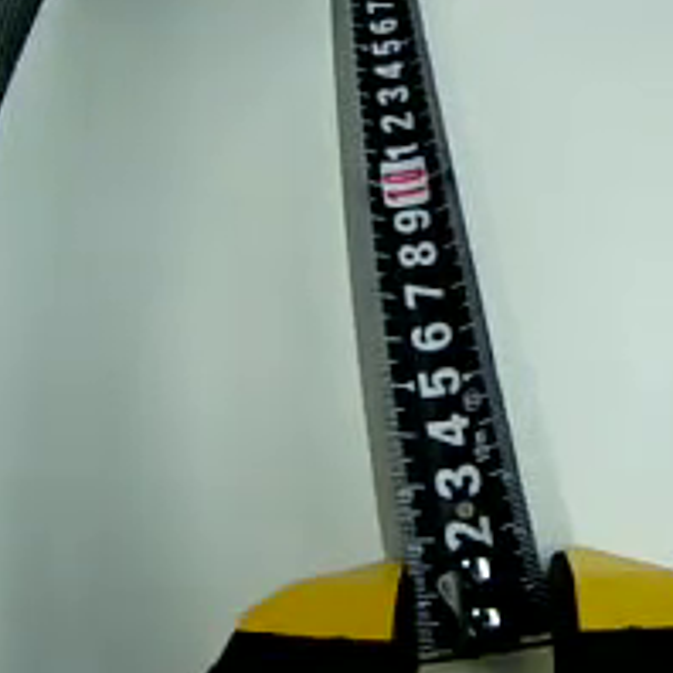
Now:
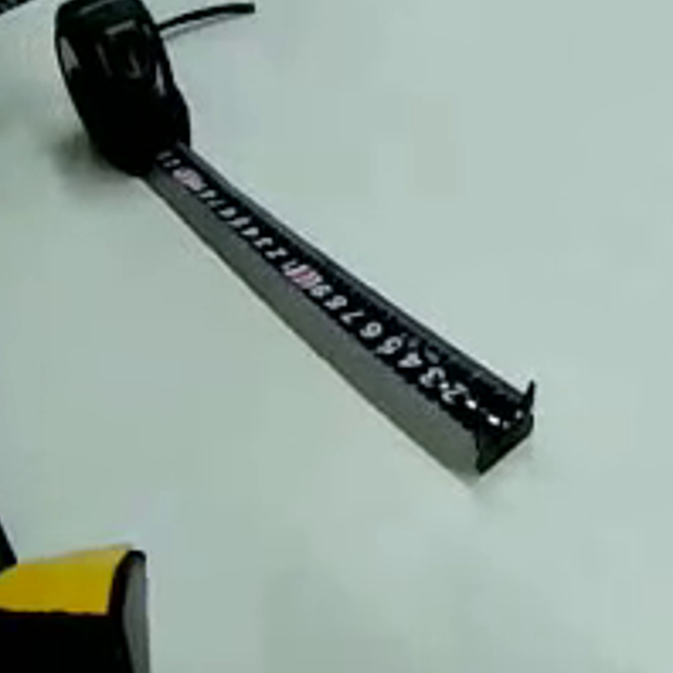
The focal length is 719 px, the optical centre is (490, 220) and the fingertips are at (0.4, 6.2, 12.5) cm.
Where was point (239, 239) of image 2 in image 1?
[361, 77]
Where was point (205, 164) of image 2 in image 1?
out of view
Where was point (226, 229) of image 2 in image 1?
[357, 53]
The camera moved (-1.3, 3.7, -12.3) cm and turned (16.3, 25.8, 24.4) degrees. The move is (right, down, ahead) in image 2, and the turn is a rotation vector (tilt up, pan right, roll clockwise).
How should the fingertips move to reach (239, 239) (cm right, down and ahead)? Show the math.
In image 1: (361, 77)
Lens distortion: small
Corrected for the turn = (361, 77) rotated by (-16.3, -25.8, -24.4) degrees = (-36, 433)
Parallax in x = -36 - 239 = -275 px
Pixels from centre = -36 - 490 = -526 px
Depth = (focal length * move right - pixels from centre * move ahead) / parallax = (719 * (-1.3) - (-526) * (-12.3)) / (-275) = (-934.7 - 6469.8) / (-275) = -7404.5 / (-275) = 26.9 cm
Right of the camera ≈ -9.8 cm
Down from the camera ≈ 0.7 cm
From the fingertips = (right, down, depth) - fingertips = (-9.8, 0.7, 26.9) - (0.4, 6.2, 12.5) = (-10.2, -5.5, 14.4) cm
Between the fingers? no
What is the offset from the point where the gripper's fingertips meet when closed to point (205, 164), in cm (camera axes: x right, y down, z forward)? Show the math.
In image 1: out of view, so can't triangulate
Depth by eye ≈ 32.7 cm
Right of the camera ≈ -13.7 cm
Down from the camera ≈ -2.7 cm
From the fingertips = (right, down, depth) - fingertips = (-13.7, -2.7, 32.7) - (0.4, 6.2, 12.5) = (-14.1, -8.9, 20.2) cm
Between the fingers? no
